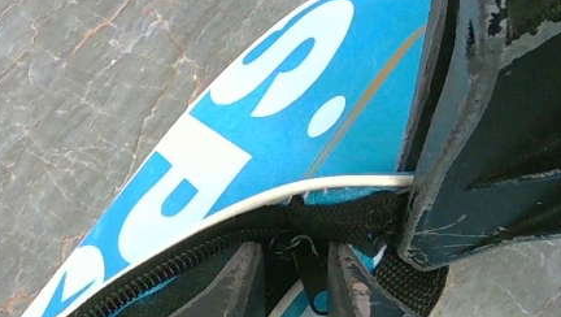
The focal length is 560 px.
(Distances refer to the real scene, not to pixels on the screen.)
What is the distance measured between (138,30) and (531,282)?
0.290 m

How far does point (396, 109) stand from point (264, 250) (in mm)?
87

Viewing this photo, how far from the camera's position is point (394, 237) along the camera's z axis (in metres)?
0.149

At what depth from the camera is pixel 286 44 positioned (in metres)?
0.282

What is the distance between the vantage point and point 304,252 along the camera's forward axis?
0.143m

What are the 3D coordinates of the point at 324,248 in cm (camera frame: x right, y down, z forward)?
(1.1, 2.3, 14.3)

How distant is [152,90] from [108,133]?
0.039 metres

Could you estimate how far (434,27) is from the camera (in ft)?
0.400

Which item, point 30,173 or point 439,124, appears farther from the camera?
point 30,173

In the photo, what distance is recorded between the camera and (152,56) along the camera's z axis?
0.376 m

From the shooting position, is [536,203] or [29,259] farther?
[29,259]

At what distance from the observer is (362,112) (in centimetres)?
21.3

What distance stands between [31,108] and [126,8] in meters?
0.092

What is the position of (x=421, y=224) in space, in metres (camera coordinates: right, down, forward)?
(0.034, 0.016, 0.135)

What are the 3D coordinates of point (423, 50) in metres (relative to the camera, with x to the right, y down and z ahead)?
(0.034, -0.025, 0.131)

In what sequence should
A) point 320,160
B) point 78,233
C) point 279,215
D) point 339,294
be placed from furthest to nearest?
point 78,233
point 320,160
point 279,215
point 339,294

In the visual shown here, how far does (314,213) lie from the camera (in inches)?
5.50

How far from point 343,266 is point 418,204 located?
0.024m

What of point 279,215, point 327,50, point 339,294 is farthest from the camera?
point 327,50

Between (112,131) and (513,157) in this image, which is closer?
(513,157)

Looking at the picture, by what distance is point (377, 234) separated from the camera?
145 mm

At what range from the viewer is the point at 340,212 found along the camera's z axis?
140 millimetres
